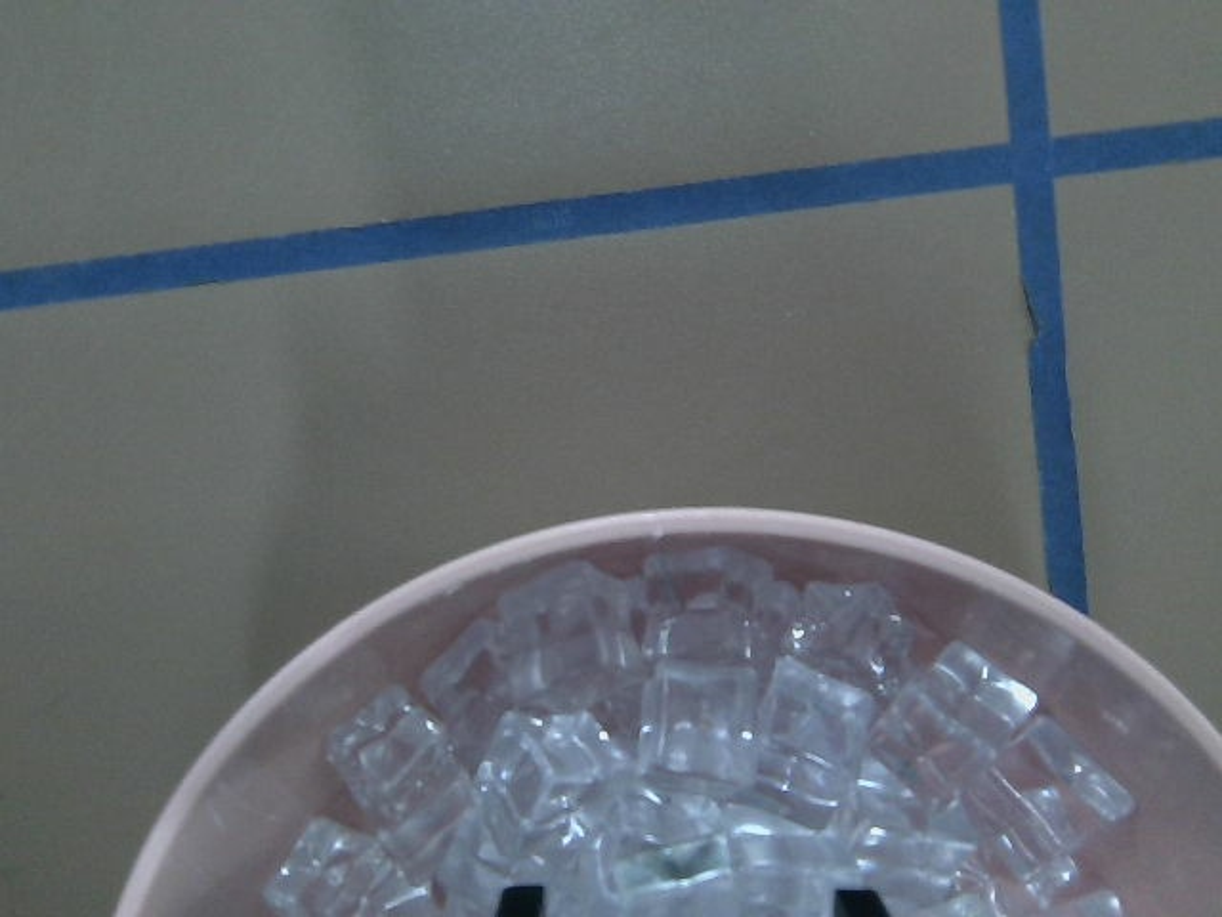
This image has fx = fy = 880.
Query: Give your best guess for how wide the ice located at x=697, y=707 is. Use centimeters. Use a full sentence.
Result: The ice located at x=697, y=707 has a width of 2.2 centimeters.
